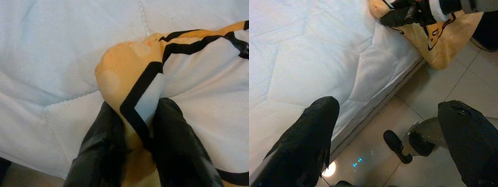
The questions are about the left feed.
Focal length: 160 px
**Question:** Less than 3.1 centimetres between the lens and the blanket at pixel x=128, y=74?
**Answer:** no

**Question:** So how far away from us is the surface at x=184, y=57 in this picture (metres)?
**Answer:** The camera is 0.095 metres from the surface at x=184, y=57.

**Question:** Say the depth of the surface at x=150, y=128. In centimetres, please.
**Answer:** Estimated at 7.2 centimetres.

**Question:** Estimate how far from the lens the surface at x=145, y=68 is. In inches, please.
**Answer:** Around 2.8 inches.

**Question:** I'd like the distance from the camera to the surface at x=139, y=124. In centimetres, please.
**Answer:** 7.0 centimetres or so.

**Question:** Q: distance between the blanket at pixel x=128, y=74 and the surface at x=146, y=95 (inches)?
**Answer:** The distance is about 0.5 inches.

